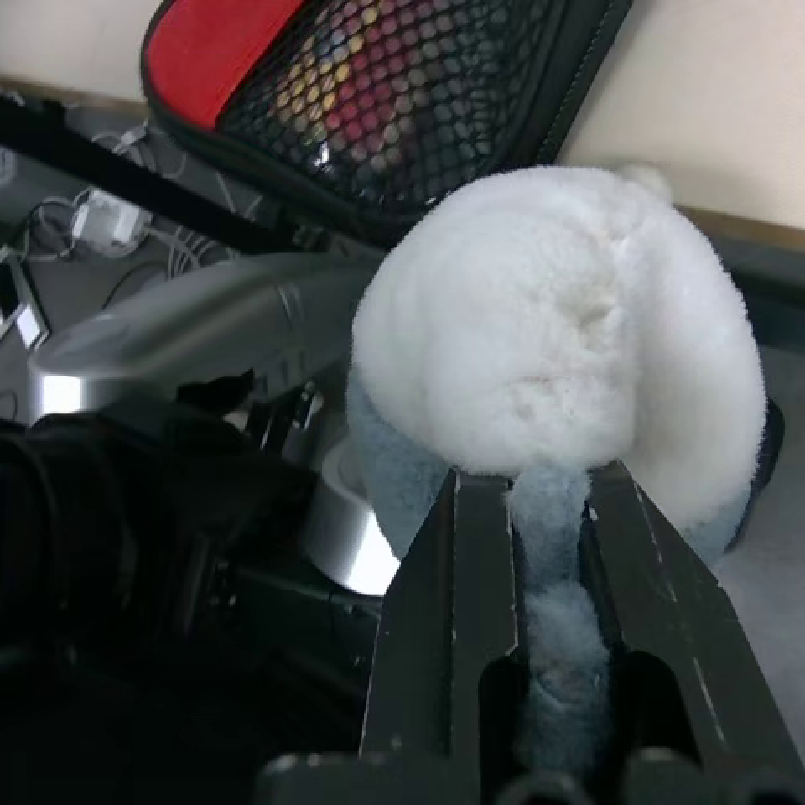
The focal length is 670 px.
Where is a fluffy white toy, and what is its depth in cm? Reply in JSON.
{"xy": [554, 319], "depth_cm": 8.7}
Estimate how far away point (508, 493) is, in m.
0.079
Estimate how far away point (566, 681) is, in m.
0.065
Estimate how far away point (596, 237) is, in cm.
9.8
